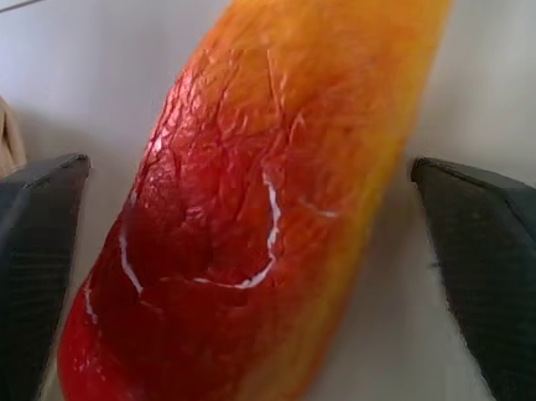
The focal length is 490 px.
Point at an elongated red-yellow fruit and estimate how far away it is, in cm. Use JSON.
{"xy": [258, 211], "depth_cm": 7.5}
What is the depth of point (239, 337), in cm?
7.0
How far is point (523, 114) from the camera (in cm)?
9.5
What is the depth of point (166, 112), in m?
0.091
